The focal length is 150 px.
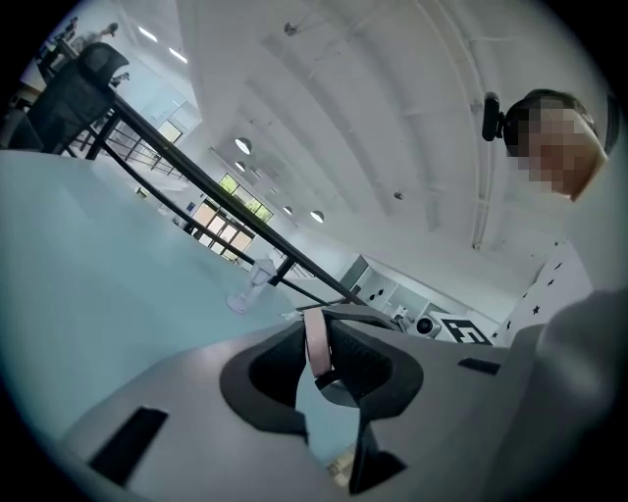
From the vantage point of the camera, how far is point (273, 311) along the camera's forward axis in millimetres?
615

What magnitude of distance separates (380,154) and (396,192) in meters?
1.106

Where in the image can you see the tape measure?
(316, 344)

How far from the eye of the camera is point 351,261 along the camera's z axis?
5.124 meters

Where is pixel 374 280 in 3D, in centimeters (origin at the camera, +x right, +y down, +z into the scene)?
(232.0, 123.7, 555.1)

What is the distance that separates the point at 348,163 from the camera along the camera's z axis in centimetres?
362.3

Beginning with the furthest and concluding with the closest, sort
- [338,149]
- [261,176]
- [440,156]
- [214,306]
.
[261,176], [338,149], [440,156], [214,306]

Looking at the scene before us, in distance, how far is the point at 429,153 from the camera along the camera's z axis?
75.23 inches

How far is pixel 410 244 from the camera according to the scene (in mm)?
3764

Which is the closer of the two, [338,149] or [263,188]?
[338,149]

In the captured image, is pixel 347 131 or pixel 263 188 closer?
pixel 347 131

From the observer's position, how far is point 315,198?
6242 mm

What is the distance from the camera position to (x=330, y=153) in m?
3.720

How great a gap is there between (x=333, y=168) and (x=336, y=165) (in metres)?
0.203

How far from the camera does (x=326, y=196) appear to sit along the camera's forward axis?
5.681 meters

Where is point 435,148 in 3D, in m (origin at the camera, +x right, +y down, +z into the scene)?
(1.962, -1.661, 1.752)

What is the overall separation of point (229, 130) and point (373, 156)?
5.577 metres

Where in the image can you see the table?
[89,295]

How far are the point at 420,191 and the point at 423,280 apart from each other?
82.82 inches
